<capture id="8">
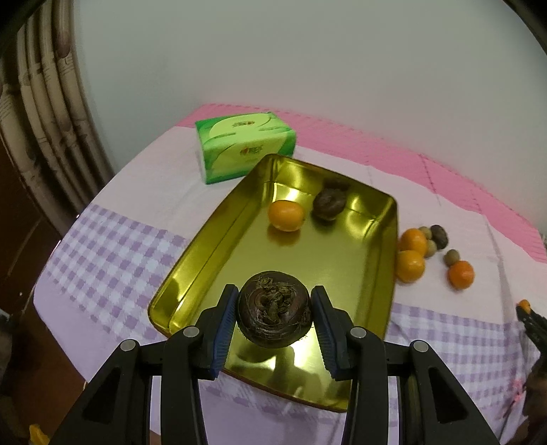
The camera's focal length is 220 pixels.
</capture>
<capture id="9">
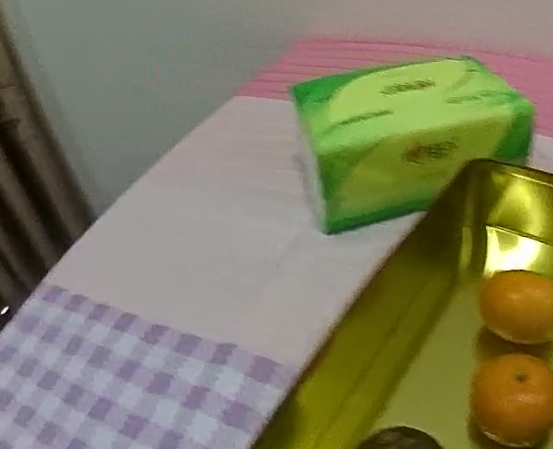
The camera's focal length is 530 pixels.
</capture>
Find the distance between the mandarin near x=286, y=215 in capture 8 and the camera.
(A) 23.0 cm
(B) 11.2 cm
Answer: (A) 23.0 cm
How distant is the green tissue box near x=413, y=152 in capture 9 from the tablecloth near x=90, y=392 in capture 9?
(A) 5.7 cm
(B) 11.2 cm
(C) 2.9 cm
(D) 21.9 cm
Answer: (D) 21.9 cm
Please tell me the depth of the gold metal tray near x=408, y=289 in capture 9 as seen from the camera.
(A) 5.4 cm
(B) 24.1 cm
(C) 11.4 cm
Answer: (B) 24.1 cm
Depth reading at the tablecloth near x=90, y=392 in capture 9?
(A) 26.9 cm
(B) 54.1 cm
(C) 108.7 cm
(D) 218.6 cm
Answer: (A) 26.9 cm
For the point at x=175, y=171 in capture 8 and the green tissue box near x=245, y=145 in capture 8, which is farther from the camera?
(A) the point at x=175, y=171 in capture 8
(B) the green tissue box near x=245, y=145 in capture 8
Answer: (A) the point at x=175, y=171 in capture 8
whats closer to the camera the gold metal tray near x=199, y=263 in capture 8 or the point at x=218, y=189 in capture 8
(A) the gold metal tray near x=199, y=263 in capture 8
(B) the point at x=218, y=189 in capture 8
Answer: (A) the gold metal tray near x=199, y=263 in capture 8
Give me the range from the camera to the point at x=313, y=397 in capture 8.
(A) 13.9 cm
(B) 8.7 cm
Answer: (A) 13.9 cm
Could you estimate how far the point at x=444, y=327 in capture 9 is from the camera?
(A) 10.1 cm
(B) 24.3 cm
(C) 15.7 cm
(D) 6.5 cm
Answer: (B) 24.3 cm
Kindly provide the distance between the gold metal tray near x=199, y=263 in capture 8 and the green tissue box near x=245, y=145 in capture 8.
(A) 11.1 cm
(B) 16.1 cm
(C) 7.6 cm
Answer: (B) 16.1 cm
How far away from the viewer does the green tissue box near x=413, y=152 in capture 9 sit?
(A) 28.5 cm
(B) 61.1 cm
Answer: (A) 28.5 cm
